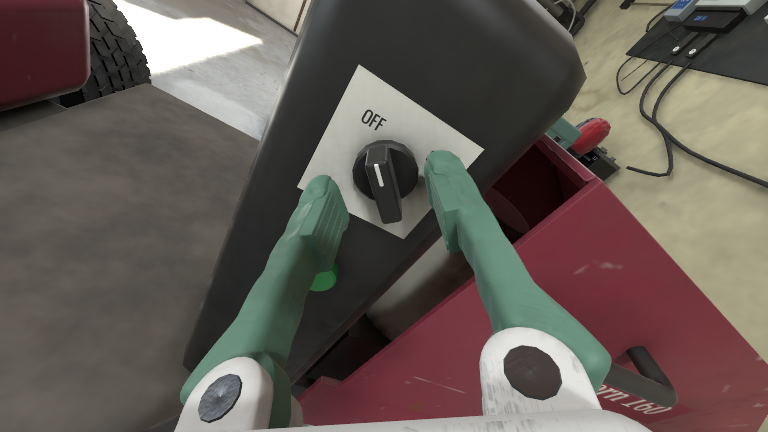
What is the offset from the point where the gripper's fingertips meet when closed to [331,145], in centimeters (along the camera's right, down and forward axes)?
(-2.8, -2.6, 1.3)

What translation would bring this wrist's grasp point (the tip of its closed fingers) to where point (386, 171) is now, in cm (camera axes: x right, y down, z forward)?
(0.1, -0.8, -0.9)

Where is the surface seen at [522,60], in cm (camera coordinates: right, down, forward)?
(6.1, -6.9, 12.4)

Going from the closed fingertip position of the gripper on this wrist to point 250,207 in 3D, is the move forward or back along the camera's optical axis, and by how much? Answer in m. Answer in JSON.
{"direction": "forward", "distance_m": 0.046}

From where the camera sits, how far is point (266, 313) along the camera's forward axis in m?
0.081

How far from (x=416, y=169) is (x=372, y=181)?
1.16 inches

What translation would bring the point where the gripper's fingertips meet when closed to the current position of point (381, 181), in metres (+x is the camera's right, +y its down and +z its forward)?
(-0.001, -0.004, -0.007)

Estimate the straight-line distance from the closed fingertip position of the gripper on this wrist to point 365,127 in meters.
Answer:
0.035

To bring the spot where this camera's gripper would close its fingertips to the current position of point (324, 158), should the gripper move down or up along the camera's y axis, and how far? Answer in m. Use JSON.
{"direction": "up", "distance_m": 0.020}

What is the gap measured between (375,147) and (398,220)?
0.038 metres

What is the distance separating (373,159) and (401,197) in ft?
0.121

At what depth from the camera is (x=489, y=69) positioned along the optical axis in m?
0.125

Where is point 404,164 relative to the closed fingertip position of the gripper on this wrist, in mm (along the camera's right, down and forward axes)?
(10, -15, 9)

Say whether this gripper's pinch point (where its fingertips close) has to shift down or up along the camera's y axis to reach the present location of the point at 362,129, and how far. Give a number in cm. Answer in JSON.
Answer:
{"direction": "up", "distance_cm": 3.2}

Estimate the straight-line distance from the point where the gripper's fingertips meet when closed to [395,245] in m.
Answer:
0.065

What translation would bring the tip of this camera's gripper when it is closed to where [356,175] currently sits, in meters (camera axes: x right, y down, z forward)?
(-0.015, -0.010, 0.014)

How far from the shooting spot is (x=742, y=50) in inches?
64.23

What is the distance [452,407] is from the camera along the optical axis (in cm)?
30.5

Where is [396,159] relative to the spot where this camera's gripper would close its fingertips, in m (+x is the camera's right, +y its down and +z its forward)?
(0.006, -0.017, 0.008)

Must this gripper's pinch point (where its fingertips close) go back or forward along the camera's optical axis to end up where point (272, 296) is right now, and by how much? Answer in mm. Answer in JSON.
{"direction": "back", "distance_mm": 50}
